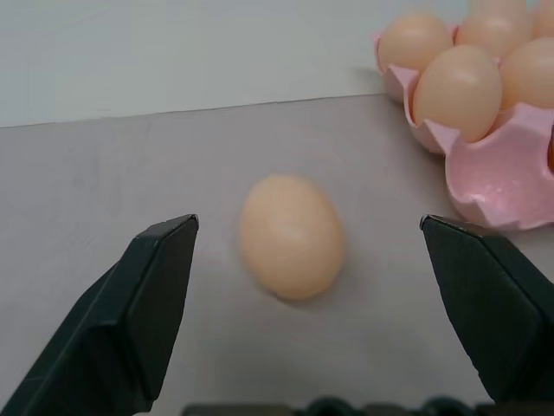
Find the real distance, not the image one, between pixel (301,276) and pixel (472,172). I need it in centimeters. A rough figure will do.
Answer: About 10 cm, straight-line.
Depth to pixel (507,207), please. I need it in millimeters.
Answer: I'd say 145 mm.
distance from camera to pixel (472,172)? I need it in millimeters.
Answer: About 157 mm.
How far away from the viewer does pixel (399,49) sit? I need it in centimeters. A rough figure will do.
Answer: The camera is 18 cm from pixel (399,49).
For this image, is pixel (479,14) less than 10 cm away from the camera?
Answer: nope
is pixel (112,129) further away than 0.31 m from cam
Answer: nope
